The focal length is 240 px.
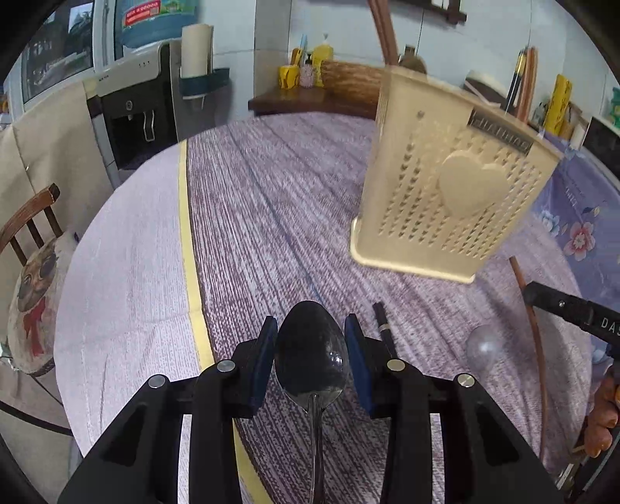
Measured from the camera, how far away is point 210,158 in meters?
0.307

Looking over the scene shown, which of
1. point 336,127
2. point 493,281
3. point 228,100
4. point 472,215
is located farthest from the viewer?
point 228,100

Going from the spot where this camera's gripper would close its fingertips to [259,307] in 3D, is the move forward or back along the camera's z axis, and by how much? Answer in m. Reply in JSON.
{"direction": "forward", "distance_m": 0.036}

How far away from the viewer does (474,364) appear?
14.0 cm

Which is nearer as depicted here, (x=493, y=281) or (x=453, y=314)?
(x=453, y=314)

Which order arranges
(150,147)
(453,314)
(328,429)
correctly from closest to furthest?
1. (328,429)
2. (453,314)
3. (150,147)

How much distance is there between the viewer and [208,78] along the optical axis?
0.465 metres

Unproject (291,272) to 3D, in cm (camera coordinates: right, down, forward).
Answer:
(-1.5, 1.0, 18.9)

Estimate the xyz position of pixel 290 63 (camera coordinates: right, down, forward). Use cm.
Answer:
(-9.2, -88.8, 79.7)

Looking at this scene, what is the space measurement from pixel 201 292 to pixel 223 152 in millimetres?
251

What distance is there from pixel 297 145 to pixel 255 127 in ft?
0.410

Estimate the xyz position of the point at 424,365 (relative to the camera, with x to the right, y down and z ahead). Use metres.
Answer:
(0.081, 0.075, 0.144)

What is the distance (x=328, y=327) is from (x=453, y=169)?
0.387 ft

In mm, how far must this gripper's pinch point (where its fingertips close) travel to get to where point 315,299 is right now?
44

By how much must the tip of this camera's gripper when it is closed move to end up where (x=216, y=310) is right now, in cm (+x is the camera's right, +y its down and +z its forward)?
(-6.8, 0.2, 3.0)

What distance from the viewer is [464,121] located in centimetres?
9.4

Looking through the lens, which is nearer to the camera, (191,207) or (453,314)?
(453,314)

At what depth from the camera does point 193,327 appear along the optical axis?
14.9cm

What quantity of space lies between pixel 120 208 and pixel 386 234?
1.011ft

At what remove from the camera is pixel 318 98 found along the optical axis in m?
0.659

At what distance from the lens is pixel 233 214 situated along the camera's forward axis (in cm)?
23.0

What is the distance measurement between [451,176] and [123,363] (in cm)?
25.8

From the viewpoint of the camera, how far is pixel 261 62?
0.610 meters

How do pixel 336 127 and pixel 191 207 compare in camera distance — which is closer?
pixel 191 207

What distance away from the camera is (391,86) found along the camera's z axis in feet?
0.314

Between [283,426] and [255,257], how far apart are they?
0.133m

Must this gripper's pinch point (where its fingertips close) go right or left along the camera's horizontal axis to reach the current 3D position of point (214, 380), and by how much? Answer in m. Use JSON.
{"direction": "left", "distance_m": 0.032}
